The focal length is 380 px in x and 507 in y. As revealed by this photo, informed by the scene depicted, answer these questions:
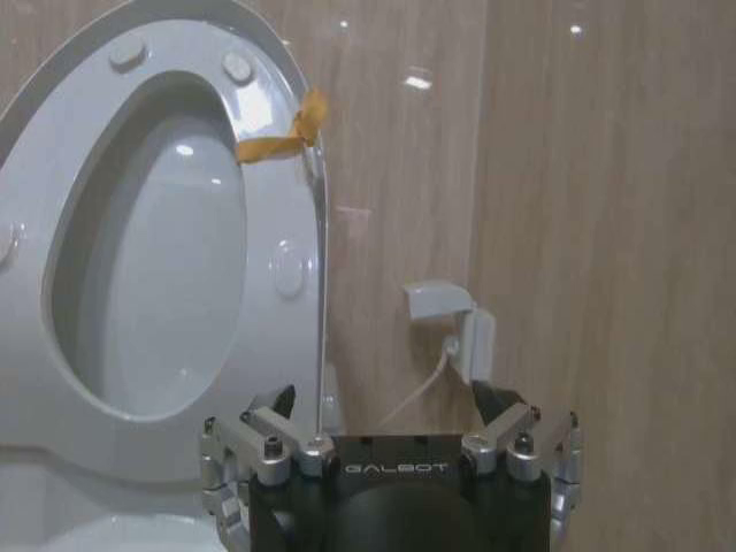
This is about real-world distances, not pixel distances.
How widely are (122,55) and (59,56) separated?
81mm

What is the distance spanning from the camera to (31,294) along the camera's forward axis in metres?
0.354

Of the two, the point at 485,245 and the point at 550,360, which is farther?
the point at 485,245

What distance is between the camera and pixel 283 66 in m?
0.448

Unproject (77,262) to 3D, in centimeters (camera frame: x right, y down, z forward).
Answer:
(-32.3, -1.6, 39.8)

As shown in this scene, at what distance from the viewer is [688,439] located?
0.285 meters

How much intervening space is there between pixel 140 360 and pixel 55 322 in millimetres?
84

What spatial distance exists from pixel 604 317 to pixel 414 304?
0.301m

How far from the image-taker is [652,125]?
0.338 metres

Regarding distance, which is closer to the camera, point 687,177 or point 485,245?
point 687,177

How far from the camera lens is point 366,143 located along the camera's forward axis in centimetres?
66.2

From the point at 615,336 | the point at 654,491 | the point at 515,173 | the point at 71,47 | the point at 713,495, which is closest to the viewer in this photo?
the point at 713,495

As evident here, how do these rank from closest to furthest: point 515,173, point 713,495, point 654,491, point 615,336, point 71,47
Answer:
point 713,495, point 654,491, point 615,336, point 71,47, point 515,173

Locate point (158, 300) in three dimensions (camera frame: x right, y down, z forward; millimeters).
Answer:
(-254, 16, 433)

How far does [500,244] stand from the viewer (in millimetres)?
635

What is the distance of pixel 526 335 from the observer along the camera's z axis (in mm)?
533

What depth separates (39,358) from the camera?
1.157 ft

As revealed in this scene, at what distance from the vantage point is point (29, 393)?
13.98 inches

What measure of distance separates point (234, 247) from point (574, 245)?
0.409 m

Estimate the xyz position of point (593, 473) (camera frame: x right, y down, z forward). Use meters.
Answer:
(0.232, 0.150, 0.382)

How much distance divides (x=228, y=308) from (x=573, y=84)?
0.476 meters

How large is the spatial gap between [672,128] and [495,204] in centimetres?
34.9

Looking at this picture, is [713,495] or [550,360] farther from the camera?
[550,360]
